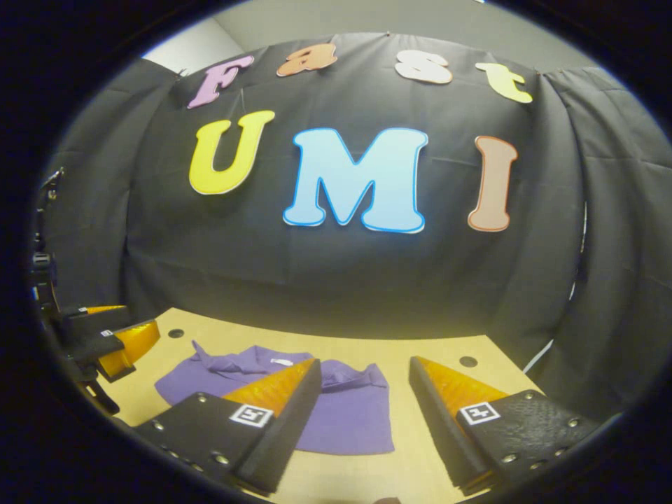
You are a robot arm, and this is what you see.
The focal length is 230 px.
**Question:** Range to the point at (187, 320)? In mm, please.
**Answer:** I'd estimate 593 mm.

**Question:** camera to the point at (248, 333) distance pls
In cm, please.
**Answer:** Somewhere near 58.4 cm.

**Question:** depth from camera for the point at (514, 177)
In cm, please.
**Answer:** It's roughly 46.4 cm from the lens.

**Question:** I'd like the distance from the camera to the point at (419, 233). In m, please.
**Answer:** About 0.517 m from the camera.

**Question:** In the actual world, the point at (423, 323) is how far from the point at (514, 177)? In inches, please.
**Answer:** The distance is about 22.0 in.

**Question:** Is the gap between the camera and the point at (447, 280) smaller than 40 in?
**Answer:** Yes

